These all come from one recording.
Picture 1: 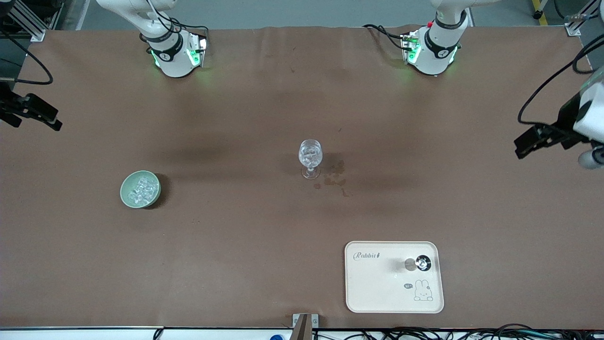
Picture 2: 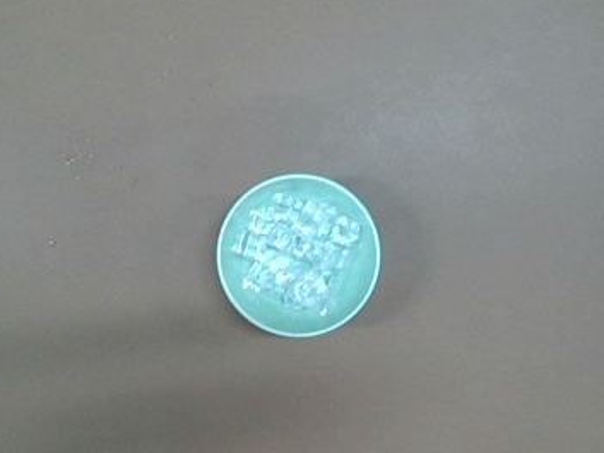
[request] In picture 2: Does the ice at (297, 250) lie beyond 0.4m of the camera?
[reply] yes
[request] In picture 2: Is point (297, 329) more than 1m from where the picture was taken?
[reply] no
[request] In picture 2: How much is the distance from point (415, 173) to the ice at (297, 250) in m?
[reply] about 0.127m
